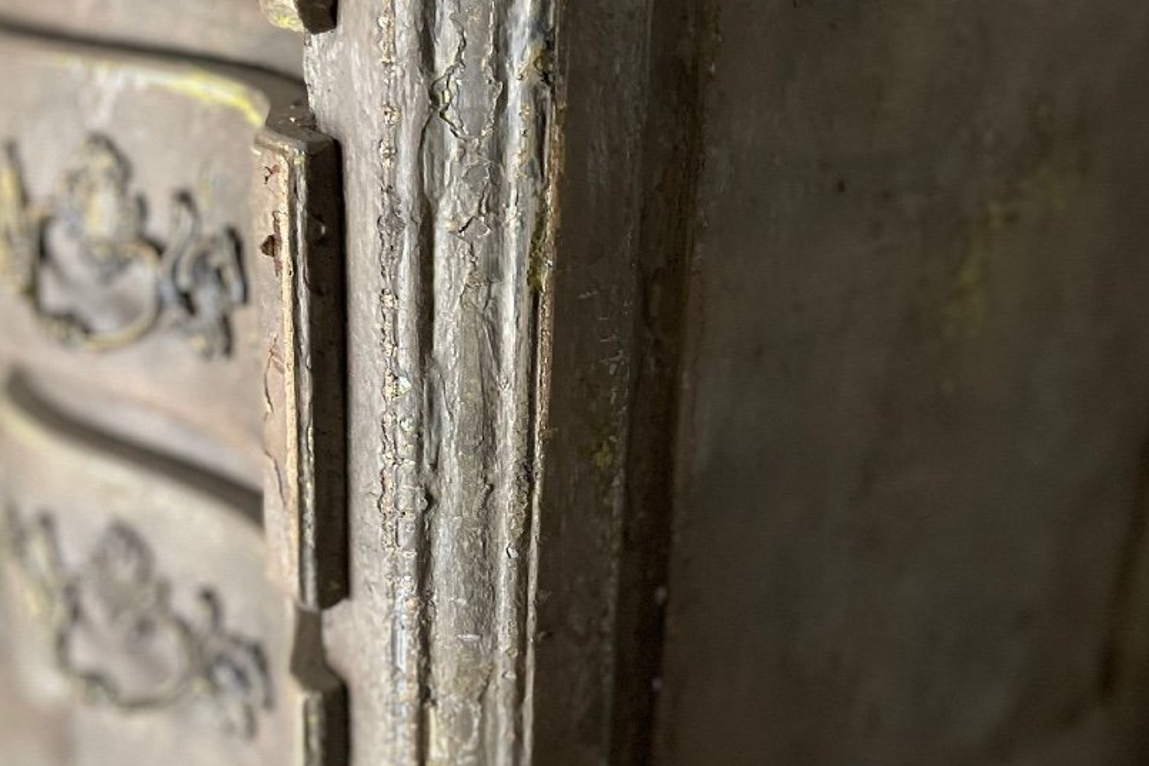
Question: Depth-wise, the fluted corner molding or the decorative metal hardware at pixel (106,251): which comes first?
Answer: fluted corner molding

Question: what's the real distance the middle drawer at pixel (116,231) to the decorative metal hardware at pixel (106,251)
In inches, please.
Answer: 0.4

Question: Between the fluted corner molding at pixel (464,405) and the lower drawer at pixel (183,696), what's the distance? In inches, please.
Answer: 10.6

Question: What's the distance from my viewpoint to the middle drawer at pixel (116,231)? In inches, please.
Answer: 29.6

